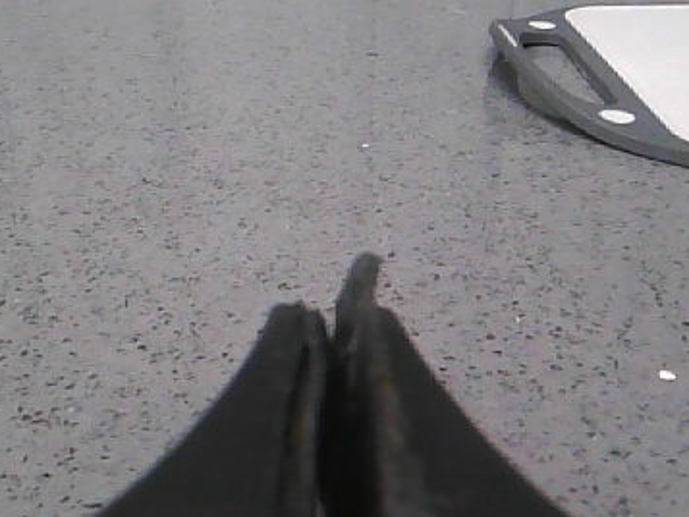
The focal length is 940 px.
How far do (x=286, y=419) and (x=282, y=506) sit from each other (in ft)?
0.06

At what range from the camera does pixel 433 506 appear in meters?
0.08

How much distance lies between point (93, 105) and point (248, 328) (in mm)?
212

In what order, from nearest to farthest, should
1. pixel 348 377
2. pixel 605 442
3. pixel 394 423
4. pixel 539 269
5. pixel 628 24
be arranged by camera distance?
pixel 394 423 < pixel 348 377 < pixel 605 442 < pixel 539 269 < pixel 628 24

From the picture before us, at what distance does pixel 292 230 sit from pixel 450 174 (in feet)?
0.26

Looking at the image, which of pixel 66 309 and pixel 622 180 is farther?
pixel 622 180

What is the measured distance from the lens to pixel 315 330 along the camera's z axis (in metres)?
0.12

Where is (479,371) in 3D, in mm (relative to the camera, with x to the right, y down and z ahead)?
(37, 31, 265)

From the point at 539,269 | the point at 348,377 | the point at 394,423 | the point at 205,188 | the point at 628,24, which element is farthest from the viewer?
the point at 628,24

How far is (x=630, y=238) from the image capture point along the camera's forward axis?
333mm

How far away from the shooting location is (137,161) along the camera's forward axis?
15.33 inches

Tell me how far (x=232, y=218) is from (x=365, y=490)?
260 mm

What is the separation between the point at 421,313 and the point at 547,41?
0.29 meters

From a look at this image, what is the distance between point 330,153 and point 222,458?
32.1cm

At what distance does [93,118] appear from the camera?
1.413ft

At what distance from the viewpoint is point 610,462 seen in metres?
0.23

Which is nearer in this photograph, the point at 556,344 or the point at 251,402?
the point at 251,402

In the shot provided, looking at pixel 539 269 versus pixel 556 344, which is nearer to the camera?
pixel 556 344

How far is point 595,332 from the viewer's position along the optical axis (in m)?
0.28

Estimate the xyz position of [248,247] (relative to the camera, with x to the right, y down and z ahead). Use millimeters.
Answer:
(-33, -4, 325)

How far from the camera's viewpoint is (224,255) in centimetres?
32.1

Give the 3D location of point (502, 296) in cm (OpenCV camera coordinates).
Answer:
(4.9, 1.2, 29.9)

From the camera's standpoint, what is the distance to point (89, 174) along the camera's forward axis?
0.38 metres
